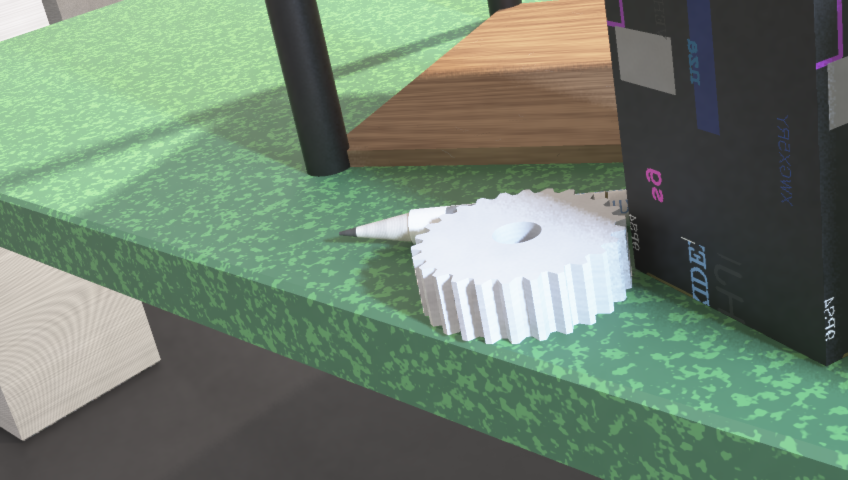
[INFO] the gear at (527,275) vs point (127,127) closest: the gear at (527,275)
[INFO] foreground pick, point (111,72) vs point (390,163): point (390,163)
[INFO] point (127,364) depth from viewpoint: 1547 millimetres
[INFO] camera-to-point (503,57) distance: 479 millimetres
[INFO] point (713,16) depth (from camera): 227 millimetres
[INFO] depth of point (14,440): 1463 millimetres
